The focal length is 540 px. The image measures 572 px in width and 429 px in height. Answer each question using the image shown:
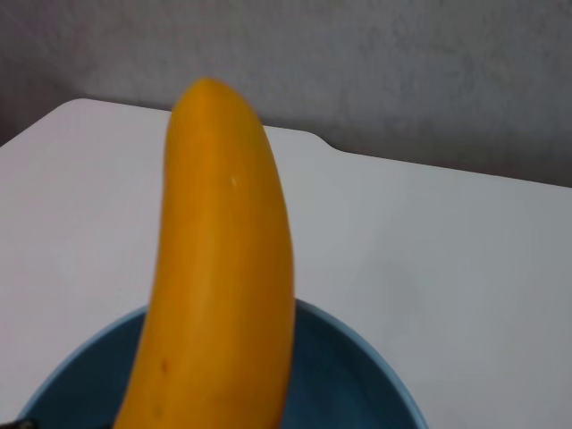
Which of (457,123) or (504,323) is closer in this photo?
(504,323)

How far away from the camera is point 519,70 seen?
1.458 feet

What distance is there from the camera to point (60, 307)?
46.0 centimetres

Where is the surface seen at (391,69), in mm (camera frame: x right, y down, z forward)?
(92, -136, 505)

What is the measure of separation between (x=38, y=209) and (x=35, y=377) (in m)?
0.235

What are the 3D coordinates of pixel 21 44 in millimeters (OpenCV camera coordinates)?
(-386, -245, 779)

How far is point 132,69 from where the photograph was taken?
0.695 meters

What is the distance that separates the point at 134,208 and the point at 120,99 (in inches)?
10.50

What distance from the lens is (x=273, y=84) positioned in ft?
1.957

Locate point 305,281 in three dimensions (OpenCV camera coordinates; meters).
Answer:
(0.010, 0.052, 0.430)

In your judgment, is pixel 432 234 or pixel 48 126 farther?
pixel 48 126

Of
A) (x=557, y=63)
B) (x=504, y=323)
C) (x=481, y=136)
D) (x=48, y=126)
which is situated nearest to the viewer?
(x=504, y=323)

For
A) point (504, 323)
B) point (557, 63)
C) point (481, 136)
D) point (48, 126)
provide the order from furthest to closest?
point (48, 126) → point (481, 136) → point (557, 63) → point (504, 323)

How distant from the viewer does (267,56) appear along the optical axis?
575 mm

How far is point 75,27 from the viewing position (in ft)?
2.250

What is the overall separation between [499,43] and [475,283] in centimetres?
19.5

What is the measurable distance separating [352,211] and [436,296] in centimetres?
12.1

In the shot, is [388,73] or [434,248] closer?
[434,248]

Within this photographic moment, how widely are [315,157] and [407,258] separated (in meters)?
0.177

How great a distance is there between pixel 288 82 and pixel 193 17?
12.1 cm

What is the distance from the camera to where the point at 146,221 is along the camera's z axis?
21.02 inches

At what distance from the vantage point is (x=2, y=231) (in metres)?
0.569

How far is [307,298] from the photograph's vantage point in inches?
16.36
